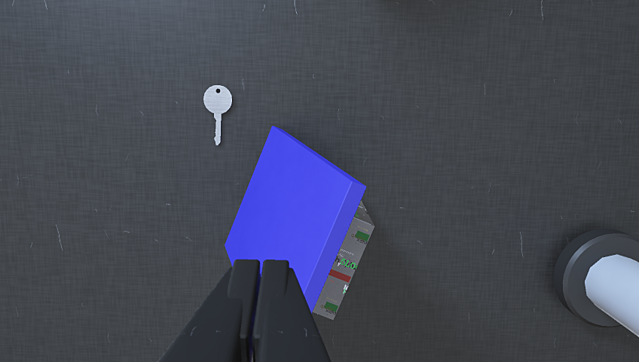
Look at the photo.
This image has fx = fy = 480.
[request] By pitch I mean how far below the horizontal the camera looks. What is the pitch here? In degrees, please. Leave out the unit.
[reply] 81
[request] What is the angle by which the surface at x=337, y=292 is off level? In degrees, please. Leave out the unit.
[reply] 0
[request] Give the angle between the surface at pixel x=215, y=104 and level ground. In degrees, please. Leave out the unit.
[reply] 0
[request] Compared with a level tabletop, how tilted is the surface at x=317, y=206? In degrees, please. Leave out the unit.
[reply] 70
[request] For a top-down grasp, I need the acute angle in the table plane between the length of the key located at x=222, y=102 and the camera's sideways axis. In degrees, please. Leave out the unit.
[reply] 76
